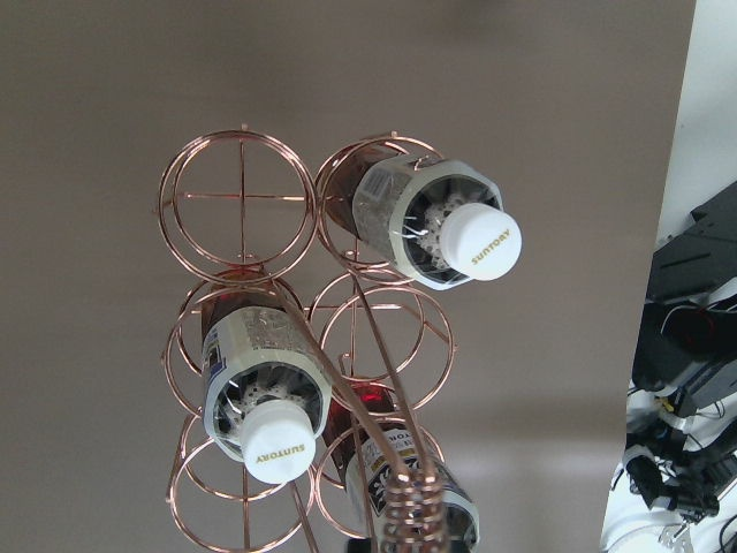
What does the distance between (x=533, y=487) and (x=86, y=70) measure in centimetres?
59.0

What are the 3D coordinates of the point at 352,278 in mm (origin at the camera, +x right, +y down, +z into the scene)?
(-15, -1, 503)

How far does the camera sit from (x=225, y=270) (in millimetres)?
492

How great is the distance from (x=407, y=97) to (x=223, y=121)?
0.545 ft

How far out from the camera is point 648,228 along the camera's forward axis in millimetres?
548

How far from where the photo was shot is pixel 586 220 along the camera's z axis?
1.757 feet

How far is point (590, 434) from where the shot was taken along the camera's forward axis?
57.7 centimetres

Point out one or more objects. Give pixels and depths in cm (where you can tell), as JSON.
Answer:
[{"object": "copper wire basket", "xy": [242, 199]}, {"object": "tea", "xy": [410, 219], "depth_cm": 27.1}]

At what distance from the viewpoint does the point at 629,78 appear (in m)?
0.518

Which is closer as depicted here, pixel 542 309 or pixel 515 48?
pixel 515 48

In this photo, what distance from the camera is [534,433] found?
566 mm

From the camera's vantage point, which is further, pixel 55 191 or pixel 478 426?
pixel 478 426

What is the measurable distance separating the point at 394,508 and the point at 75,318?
0.382 meters

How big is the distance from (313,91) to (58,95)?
21.5cm

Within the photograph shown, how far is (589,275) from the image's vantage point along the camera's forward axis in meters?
0.546

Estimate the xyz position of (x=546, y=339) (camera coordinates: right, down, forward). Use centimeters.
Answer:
(18.2, 6.1, 55.1)

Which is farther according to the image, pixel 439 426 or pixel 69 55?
pixel 439 426

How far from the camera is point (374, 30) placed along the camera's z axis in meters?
0.477
